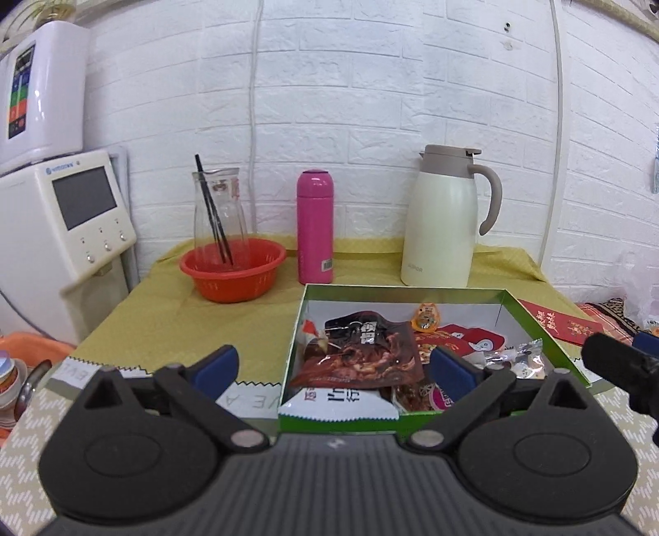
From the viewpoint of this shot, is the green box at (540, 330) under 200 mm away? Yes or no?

no

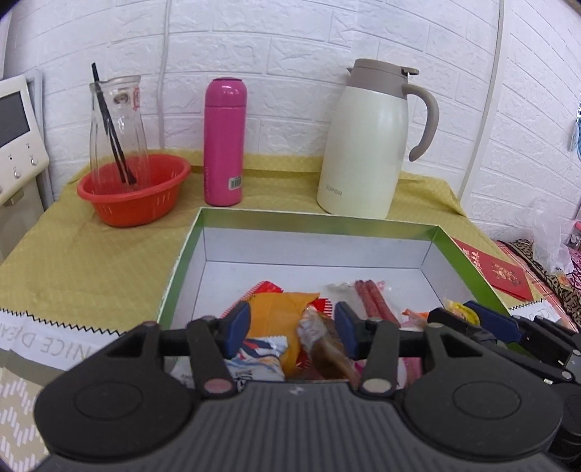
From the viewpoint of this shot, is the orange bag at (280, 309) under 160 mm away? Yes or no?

no

